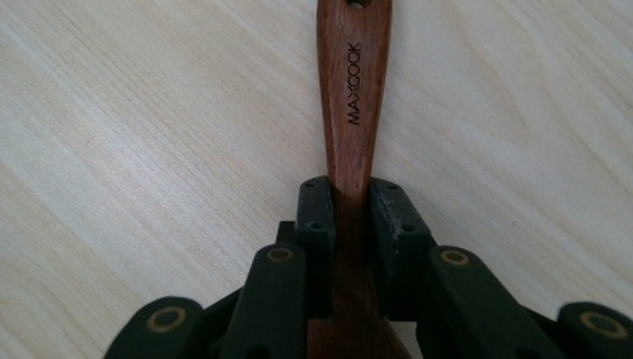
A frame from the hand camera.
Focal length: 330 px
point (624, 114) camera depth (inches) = 4
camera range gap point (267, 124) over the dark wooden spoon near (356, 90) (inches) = 1
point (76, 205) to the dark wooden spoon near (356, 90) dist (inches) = 4
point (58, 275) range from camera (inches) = 4
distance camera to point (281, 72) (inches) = 4
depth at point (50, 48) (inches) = 4
